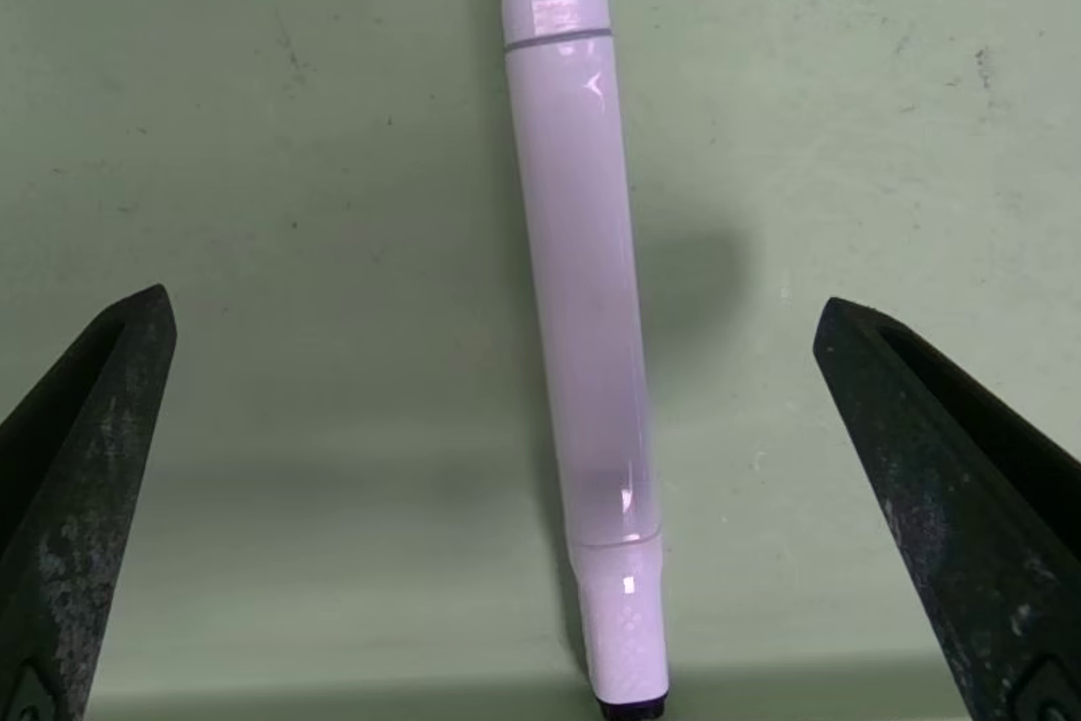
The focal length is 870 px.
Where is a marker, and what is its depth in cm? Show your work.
Pixel: (581, 300)
Opposite edges: (535, 291), (636, 281)
Size in the image = √((636 - 535)² + (291 - 281)²) = 101 px
Physical size ≈ 1.6 cm
Distance = focal length × physical size / size in the image = 870 × 1.6 / 101 = 13.8 cm
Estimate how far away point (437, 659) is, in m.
0.17
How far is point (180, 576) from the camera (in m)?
0.16
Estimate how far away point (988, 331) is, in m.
0.15
